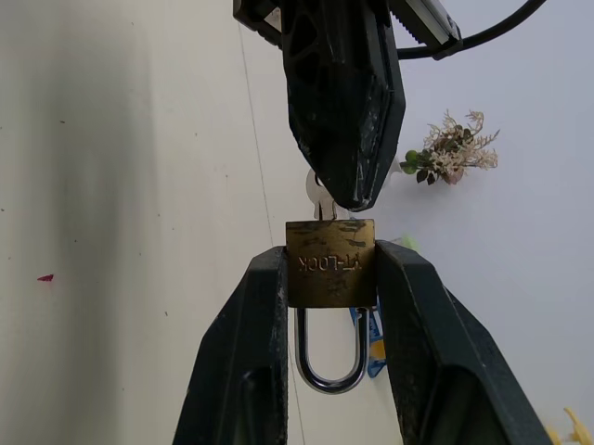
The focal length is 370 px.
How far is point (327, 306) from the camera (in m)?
0.10
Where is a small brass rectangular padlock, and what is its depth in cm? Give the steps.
Pixel: (330, 254)
Edge pixels: (330, 221), (331, 307)
Size in the image = √((331 − 330)² + (307 − 221)²) = 86 px
Real size ≈ 2.3 cm
Depth = focal length × real size ÷ size in the image = 370 × 2.3 ÷ 86 = 9.9 cm
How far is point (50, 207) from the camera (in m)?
0.17
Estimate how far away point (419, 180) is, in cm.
69.9
